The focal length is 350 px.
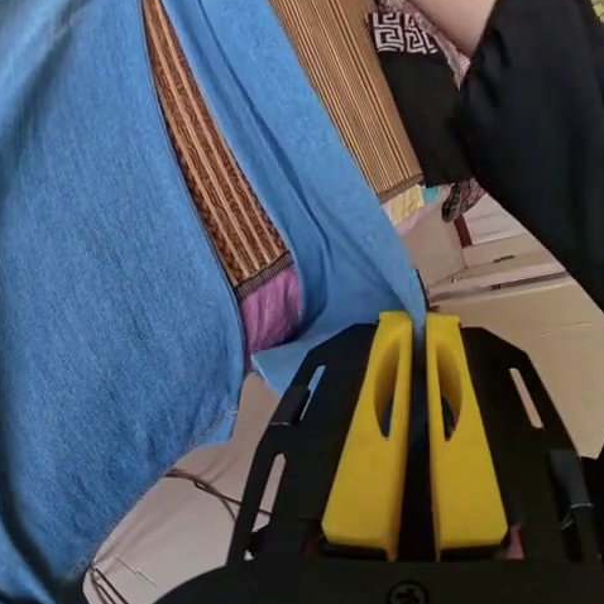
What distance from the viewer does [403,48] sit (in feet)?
1.779

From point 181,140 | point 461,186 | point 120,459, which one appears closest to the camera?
point 120,459

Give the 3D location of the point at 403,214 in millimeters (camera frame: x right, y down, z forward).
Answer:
(148, -135, 513)

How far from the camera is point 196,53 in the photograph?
0.259 m

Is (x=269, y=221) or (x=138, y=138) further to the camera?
(x=269, y=221)

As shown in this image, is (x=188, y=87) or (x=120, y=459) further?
(x=188, y=87)

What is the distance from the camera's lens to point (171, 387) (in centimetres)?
21.0

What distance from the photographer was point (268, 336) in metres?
0.290

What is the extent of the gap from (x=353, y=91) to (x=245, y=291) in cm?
36.6

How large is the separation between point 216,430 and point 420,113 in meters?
0.601

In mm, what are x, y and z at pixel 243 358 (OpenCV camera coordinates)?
(-43, 39, 257)

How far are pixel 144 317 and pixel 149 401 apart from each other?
0.046 meters

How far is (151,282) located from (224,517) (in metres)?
0.867

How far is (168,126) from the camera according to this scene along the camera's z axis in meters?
0.240

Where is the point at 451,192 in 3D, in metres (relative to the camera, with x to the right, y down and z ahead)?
(0.323, -0.253, 0.726)

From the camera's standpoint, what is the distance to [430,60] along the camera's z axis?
58.5 centimetres

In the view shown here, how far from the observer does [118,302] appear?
19.2 cm

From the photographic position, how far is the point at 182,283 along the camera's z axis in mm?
221

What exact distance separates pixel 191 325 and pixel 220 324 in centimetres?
2.2

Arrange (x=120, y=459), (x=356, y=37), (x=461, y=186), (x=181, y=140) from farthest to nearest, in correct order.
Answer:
(x=461, y=186), (x=356, y=37), (x=181, y=140), (x=120, y=459)

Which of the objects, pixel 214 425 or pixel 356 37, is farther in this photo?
pixel 356 37

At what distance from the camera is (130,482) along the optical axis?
0.188 metres
